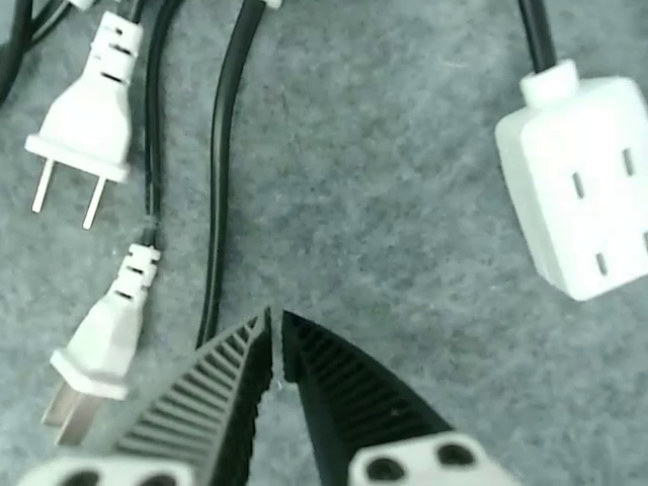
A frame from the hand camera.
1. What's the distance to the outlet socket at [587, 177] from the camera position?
The depth is 103 mm.
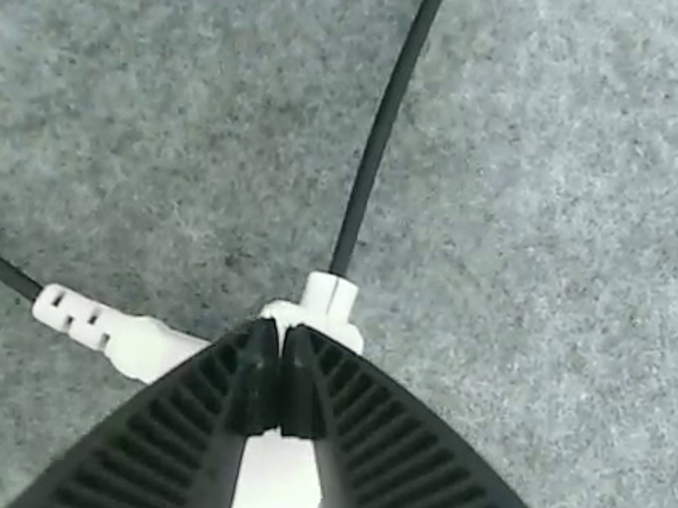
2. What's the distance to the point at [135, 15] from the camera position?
The depth is 136 mm.
